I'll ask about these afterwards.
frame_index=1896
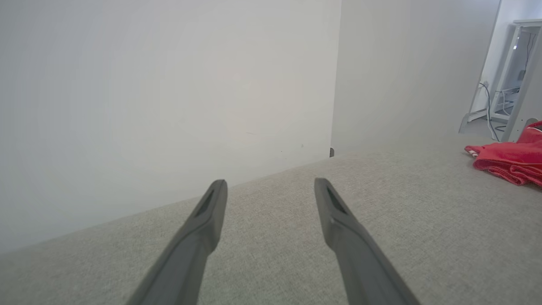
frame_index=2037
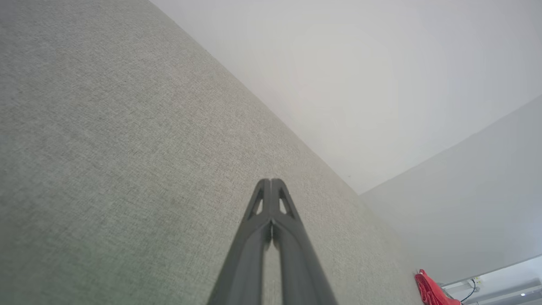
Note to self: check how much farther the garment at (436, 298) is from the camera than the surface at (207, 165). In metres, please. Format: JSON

{"estimate_m": 0.198}

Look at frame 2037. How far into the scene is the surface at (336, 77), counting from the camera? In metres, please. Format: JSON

{"estimate_m": 0.570}

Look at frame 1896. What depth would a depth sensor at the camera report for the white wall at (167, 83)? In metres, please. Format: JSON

{"estimate_m": 0.385}

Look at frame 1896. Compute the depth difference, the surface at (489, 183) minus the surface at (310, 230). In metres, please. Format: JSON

{"estimate_m": 0.046}

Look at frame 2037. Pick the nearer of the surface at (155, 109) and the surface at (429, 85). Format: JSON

{"estimate": "surface at (155, 109)"}

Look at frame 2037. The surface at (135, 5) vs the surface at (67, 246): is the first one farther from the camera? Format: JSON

{"estimate": true}

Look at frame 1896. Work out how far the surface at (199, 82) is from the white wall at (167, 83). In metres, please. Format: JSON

{"estimate_m": 0.055}

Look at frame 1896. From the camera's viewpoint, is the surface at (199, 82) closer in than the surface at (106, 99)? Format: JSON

{"estimate": false}

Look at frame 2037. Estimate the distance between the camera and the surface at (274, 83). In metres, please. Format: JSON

{"estimate_m": 0.595}

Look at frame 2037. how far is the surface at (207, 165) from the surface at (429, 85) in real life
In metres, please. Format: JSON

{"estimate_m": 0.608}

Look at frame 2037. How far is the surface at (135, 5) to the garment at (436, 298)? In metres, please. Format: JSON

{"estimate_m": 0.746}

